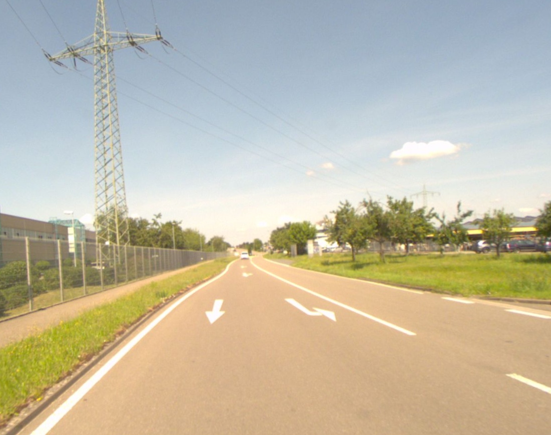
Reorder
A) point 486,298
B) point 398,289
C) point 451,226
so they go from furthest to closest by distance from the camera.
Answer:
point 451,226, point 398,289, point 486,298

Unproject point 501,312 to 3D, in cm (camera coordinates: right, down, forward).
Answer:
(567, 249, 1251)

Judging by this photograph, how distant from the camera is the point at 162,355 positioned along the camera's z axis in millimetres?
7143

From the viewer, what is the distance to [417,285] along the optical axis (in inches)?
715

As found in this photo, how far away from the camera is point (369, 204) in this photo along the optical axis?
36379 millimetres

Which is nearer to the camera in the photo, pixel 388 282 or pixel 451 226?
pixel 388 282

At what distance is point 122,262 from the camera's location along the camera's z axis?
22.8 m

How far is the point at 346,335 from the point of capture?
9149 mm

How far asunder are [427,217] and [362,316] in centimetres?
3890

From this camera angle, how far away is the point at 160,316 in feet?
38.1

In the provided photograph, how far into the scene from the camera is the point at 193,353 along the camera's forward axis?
7341mm

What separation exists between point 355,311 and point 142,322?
5797mm

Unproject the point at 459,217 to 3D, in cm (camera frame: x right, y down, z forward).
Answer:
(1495, 22, 4102)

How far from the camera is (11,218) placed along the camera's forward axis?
225ft

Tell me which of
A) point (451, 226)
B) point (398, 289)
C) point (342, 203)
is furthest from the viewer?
point (342, 203)

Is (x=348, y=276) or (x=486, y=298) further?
(x=348, y=276)

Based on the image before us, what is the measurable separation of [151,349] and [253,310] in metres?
5.46

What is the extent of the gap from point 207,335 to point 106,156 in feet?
172

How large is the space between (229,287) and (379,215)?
58.4 feet

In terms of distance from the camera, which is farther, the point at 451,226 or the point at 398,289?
the point at 451,226

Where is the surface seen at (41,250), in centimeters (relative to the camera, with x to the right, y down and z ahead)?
(-704, 95, 1265)

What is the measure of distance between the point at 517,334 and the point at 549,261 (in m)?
20.8

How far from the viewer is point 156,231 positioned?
5107 centimetres
